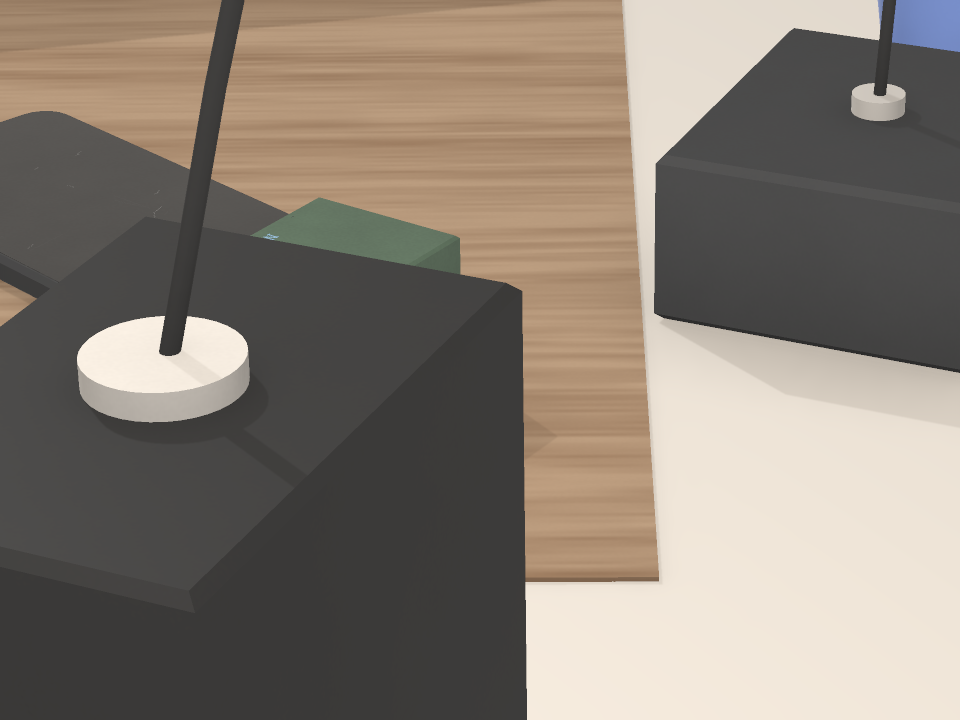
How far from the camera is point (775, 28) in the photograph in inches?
39.62

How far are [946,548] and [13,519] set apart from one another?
31.6 centimetres

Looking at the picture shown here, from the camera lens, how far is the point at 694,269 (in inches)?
31.81

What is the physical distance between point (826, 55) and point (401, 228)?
14.8 centimetres

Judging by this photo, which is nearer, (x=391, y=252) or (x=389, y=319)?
(x=389, y=319)

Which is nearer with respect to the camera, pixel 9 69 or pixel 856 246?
pixel 856 246

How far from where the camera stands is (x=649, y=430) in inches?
30.04

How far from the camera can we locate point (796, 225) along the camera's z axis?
79.0 centimetres

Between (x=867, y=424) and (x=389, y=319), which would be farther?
(x=867, y=424)

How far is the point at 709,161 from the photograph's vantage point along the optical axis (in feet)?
2.609

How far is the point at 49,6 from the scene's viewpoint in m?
1.032

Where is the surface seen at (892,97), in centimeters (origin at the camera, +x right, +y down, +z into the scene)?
(10.8, -6.9, 81.8)

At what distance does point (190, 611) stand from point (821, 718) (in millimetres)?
251

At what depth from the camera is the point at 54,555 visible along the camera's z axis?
440 mm

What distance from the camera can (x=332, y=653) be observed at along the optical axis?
474 millimetres

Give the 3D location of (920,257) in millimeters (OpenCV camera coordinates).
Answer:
(110, -26, 779)

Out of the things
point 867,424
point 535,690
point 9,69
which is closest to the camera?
point 535,690

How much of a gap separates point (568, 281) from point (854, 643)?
19.0 centimetres

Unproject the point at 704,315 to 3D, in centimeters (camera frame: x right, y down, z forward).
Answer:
(5.8, -1.2, 81.2)

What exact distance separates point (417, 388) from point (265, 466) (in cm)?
3.5

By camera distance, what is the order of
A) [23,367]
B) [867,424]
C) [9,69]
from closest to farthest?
[23,367], [867,424], [9,69]

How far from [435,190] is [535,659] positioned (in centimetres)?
24.8

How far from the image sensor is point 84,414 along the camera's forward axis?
0.478 metres
